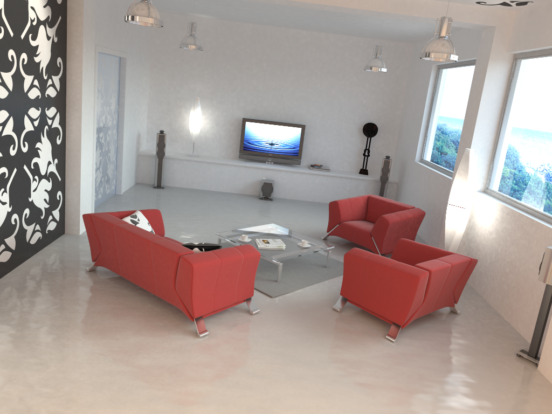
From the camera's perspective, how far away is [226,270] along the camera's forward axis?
4454 millimetres

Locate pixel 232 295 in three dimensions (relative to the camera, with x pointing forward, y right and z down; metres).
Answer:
(4.66, -0.43, 0.86)

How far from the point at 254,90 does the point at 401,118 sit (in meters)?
3.25

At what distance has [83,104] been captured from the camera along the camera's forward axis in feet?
20.3

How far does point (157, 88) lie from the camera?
10.3 meters

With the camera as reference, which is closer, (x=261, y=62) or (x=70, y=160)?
(x=70, y=160)

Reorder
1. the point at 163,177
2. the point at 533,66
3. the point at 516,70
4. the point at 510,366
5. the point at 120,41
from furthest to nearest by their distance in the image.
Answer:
the point at 163,177
the point at 120,41
the point at 516,70
the point at 533,66
the point at 510,366

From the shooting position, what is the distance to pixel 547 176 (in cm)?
513

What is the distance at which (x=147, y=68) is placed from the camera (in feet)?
32.8

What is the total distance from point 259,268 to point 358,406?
2.73m

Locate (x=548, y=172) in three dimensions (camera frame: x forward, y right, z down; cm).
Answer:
(512, 292, -37)

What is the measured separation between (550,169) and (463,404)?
2.78 meters

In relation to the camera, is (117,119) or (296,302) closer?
(296,302)

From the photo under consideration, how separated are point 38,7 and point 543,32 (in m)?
5.51

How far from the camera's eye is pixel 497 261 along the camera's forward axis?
18.8ft

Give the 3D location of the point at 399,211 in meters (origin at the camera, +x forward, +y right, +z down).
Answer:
(7.28, 1.88, 0.06)

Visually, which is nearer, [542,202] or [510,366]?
[510,366]

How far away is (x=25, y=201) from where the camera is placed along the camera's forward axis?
5329 millimetres

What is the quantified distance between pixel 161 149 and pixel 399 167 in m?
4.98

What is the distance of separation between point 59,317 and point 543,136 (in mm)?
5321

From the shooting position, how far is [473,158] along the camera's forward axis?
5.95 meters

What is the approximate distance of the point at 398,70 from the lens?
1024 cm

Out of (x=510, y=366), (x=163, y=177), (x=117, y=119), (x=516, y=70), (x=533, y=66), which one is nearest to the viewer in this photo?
(x=510, y=366)
